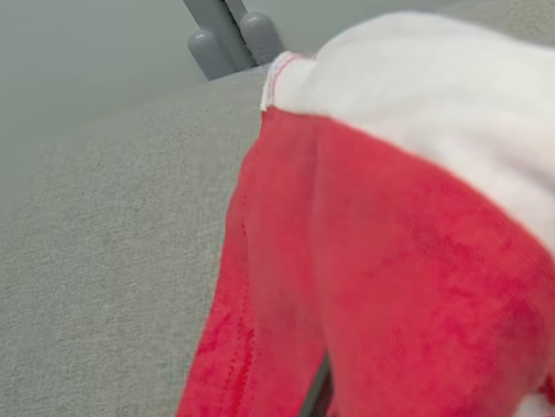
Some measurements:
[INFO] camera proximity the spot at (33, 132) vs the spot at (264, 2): spot at (264, 2)
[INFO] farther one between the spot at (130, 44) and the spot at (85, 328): spot at (130, 44)
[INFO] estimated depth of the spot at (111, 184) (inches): 14.5
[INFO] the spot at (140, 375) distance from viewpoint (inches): 9.9
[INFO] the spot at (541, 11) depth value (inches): 12.4
